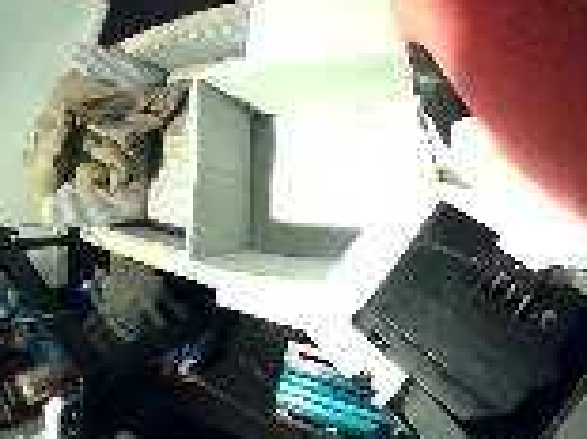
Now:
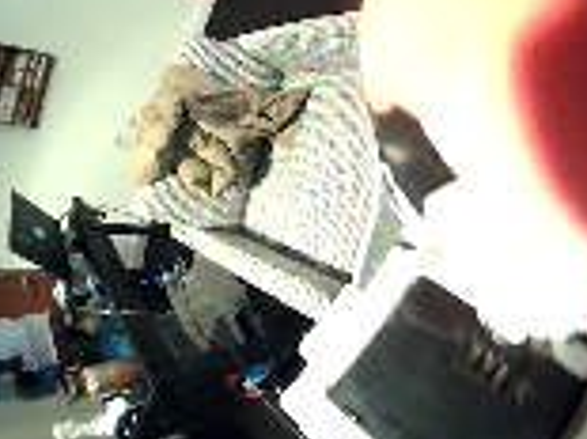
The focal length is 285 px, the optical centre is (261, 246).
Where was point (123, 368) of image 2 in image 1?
[53, 368]
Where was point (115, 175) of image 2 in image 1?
[19, 191]
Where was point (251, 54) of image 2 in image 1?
[134, 56]
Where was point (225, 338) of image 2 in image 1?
[151, 329]
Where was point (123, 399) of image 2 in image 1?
[58, 398]
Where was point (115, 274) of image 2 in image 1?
[34, 284]
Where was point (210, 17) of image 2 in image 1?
[102, 21]
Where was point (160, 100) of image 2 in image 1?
[51, 110]
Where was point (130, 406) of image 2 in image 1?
[66, 403]
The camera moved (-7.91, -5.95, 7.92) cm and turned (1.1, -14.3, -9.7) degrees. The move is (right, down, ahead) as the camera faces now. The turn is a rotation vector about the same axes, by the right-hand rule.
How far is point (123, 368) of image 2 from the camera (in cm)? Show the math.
In image 1: (53, 368)
Lens distortion: too large to triangulate
Depth by eye ~ 63.8 cm
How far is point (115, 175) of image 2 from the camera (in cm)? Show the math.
In image 1: (19, 191)
Lens distortion: too large to triangulate
Depth by eye ~ 206.7 cm
